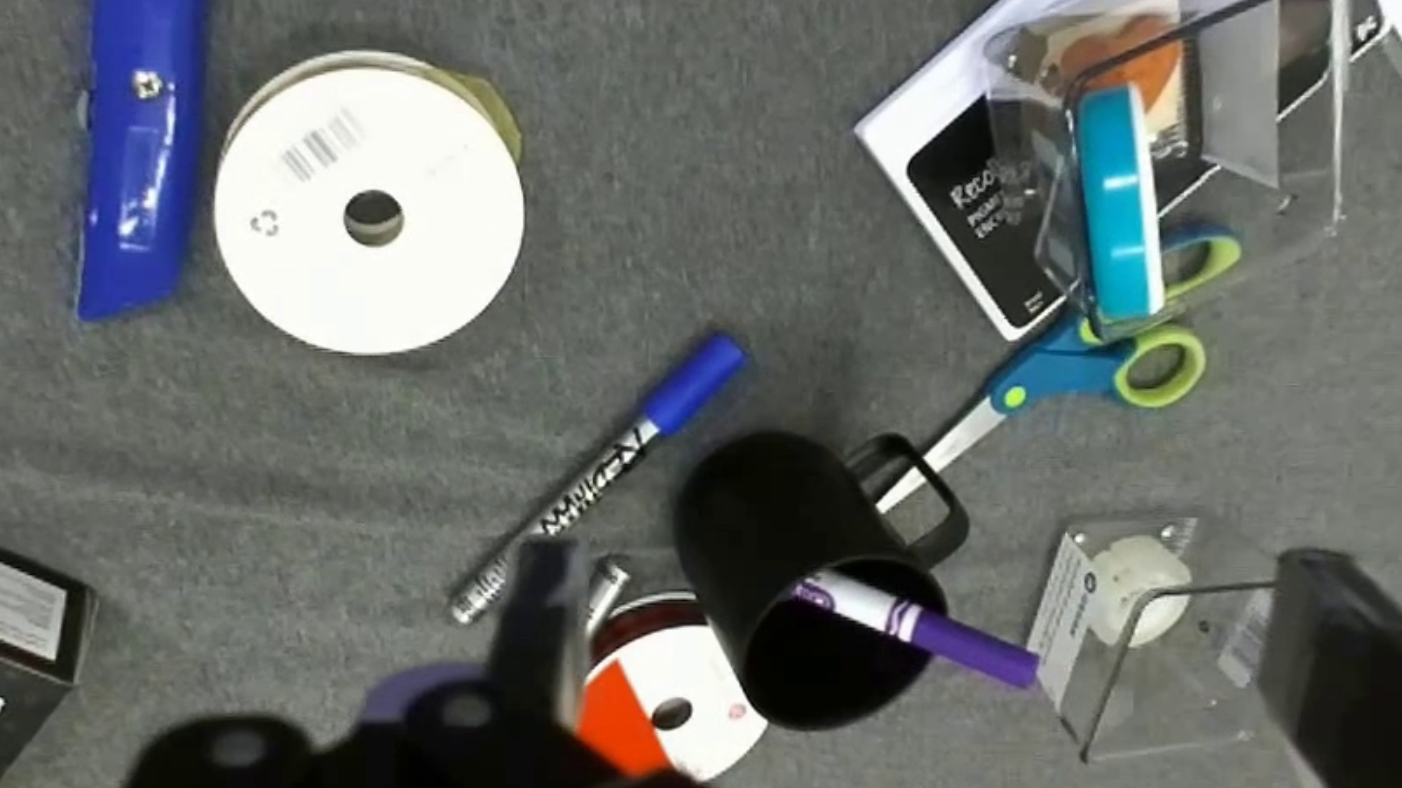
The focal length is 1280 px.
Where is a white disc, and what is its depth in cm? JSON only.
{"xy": [372, 276], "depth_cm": 44.3}
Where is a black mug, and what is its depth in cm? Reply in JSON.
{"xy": [775, 520], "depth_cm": 49.2}
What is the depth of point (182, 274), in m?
0.444
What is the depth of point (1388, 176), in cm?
58.8
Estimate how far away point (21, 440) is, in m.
0.457
